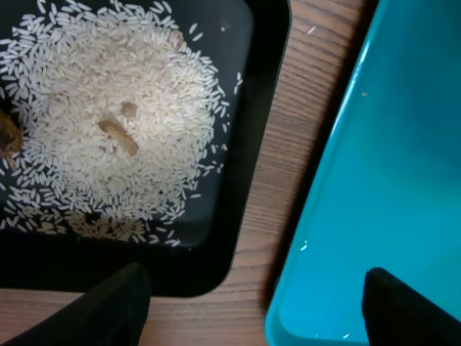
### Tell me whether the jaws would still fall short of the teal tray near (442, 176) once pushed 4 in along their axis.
yes

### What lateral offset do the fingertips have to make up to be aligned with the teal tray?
The side-to-side move that centers the gripper on the teal tray is 5.8 in to the right.

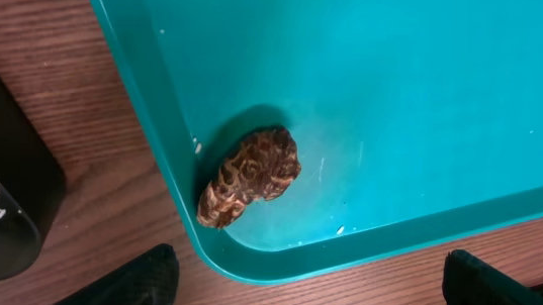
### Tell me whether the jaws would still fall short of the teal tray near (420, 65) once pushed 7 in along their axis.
no

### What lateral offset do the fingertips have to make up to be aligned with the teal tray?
The side-to-side move that centers the gripper on the teal tray is 2.4 in to the right.

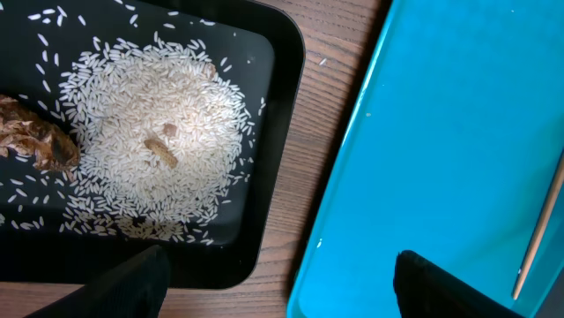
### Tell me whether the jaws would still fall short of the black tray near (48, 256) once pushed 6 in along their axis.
no

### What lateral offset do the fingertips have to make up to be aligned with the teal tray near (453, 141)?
The side-to-side move that centers the gripper on the teal tray near (453, 141) is 6.1 in to the right.

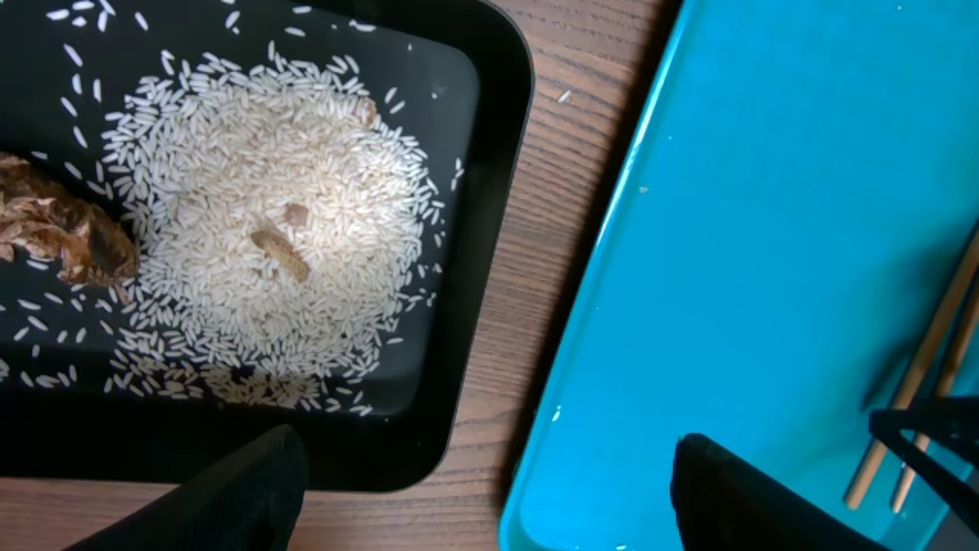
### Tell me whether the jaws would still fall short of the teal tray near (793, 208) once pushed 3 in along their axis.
yes

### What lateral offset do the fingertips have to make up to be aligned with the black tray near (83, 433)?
The side-to-side move that centers the gripper on the black tray near (83, 433) is 6.3 in to the left.

